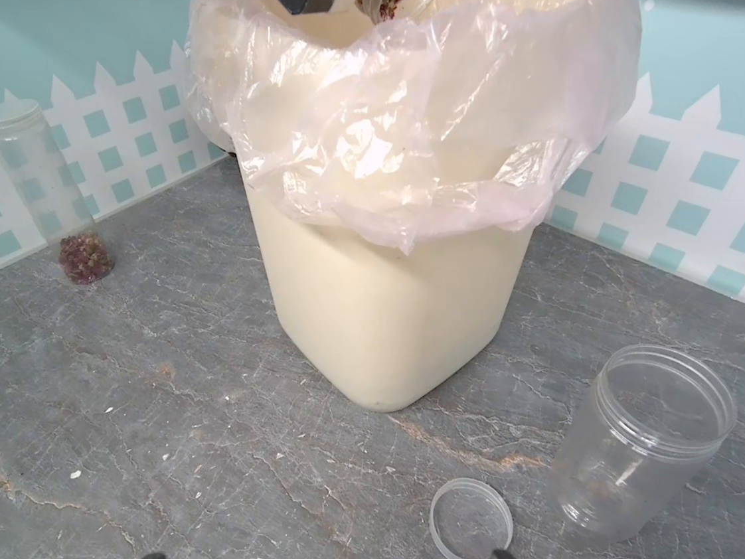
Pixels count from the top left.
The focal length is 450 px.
> How long is the empty jar located at (641,451), measured along its longest visible side (millimetres)? Answer in a sentence.
The real-world length of the empty jar located at (641,451) comes to approximately 130 mm.
> Give me the depth of the waste bin located at (392,294). (in millimetres) Answer in a sentence.
Looking through the camera, the waste bin located at (392,294) is about 279 mm away.
> Say the depth of the empty jar located at (641,451). (in millimetres) Answer in a sentence.
In this image, the depth of the empty jar located at (641,451) is roughly 235 mm.
> If you stretched a string from the waste bin located at (392,294) straight to the thin plastic liner located at (427,99), how long would it be (millimetres)? Answer in a sentence.
The estimated distance from the thin plastic liner located at (427,99) to the waste bin located at (392,294) is 122 mm.
> Which has the larger distance to the camera, the gray tabletop located at (116,431) or the thin plastic liner located at (427,99)? Answer in a sentence.
Of the gray tabletop located at (116,431) and the thin plastic liner located at (427,99), the one sitting further away is the gray tabletop.
